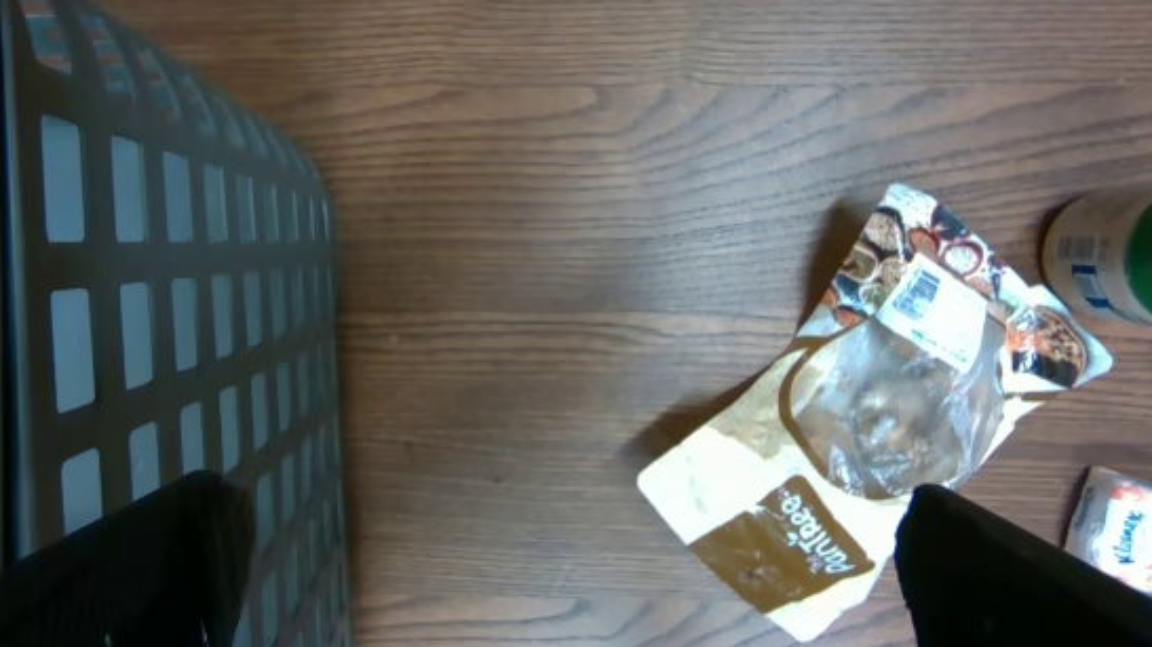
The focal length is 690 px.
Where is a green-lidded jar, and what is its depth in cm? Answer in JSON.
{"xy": [1144, 239], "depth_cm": 29.4}
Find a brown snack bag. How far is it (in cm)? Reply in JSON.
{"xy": [887, 403], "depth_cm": 35.0}
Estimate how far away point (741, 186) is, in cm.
37.2
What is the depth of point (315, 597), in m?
0.302
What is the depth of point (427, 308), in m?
0.382
